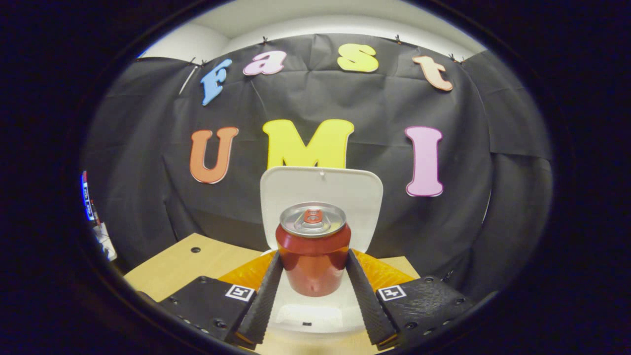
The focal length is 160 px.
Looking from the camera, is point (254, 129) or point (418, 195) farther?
point (254, 129)

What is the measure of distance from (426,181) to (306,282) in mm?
588

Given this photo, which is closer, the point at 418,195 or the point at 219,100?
the point at 418,195

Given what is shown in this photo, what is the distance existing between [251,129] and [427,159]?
730mm

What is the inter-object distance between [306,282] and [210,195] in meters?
0.73

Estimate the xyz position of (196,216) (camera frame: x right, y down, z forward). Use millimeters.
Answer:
(-668, 216, 668)

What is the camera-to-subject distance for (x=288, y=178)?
231mm

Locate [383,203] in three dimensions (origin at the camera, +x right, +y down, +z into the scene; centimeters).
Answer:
(25.4, 9.3, 55.9)

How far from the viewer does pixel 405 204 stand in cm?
54.0

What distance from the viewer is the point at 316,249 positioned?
10.0cm

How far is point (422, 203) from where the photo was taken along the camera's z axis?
526 millimetres

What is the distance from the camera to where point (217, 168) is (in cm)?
62.3

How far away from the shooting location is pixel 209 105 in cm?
60.3

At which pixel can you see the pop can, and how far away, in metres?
(313, 246), 0.101 metres

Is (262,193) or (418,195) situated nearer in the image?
(262,193)

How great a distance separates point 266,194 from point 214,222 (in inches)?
25.25

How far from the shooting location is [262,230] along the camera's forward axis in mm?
634

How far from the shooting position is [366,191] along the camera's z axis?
0.23m
